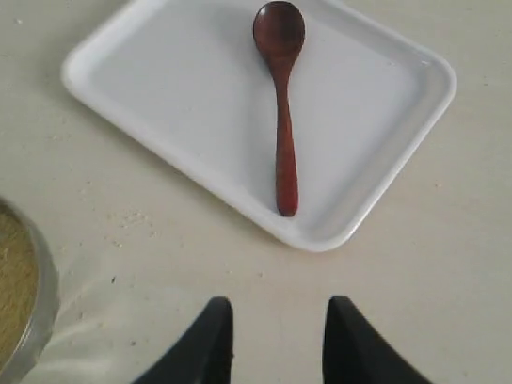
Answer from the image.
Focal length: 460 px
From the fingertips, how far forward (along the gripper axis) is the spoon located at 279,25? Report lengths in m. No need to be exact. 0.30
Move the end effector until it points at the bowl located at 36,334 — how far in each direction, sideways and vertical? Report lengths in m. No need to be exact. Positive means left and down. +0.12, +0.07
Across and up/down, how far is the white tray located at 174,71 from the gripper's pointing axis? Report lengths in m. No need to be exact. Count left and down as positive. +0.08, -0.04
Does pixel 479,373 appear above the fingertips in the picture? no
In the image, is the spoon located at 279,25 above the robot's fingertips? yes
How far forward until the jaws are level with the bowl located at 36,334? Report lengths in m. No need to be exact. 0.10
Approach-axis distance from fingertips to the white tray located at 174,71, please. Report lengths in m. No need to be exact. 0.29
